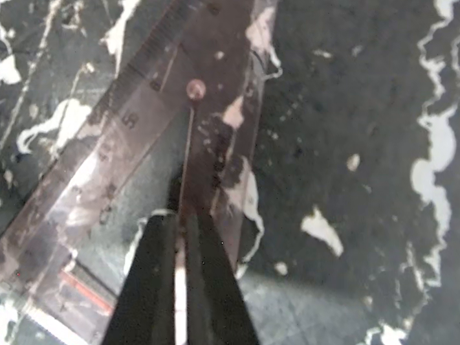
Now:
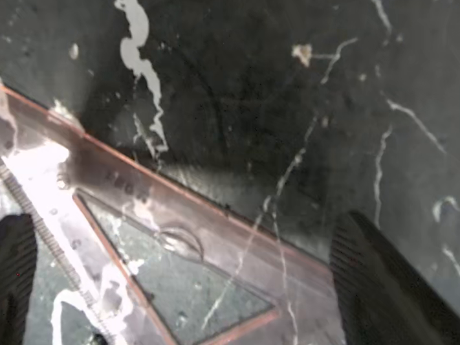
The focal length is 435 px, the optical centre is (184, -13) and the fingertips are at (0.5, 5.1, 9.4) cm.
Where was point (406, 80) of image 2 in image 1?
out of view
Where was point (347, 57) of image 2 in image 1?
out of view
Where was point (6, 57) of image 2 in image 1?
[266, 154]
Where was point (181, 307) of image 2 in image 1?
out of view
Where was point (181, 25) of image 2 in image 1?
out of view
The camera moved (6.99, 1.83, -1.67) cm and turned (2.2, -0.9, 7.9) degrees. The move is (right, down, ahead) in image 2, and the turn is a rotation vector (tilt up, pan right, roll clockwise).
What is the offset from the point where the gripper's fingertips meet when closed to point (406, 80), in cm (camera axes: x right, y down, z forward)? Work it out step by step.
Match in image 1: out of view, so can't triangulate
Depth ≈ 9.9 cm
Right of the camera = (x − centre x) × depth / focal length = (406 − 184) × 9.9 / 435 = 5.1 cm
Down from the camera = (y − centre y) × depth / focal length = (80 − (-13)) × 9.9 / 435 = 2.1 cm
From the fingertips = (right, down, depth) − fingertips = (5.1, 2.1, 9.9) − (0.5, 5.1, 9.4) = (4.6, -3.0, 0.5) cm
Between the fingers? no
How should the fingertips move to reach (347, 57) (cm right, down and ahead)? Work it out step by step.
Match in image 1: out of view, so can't triangulate
Depth ≈ 10.0 cm
Right of the camera = (x − centre x) × depth / focal length = (347 − 184) × 10.0 / 435 = 3.7 cm
Down from the camera = (y − centre y) × depth / focal length = (57 − (-13)) × 10.0 / 435 = 1.6 cm
From the fingertips = (right, down, depth) − fingertips = (3.7, 1.6, 10.0) − (0.5, 5.1, 9.4) = (3.2, -3.5, 0.6) cm
Between the fingers? no
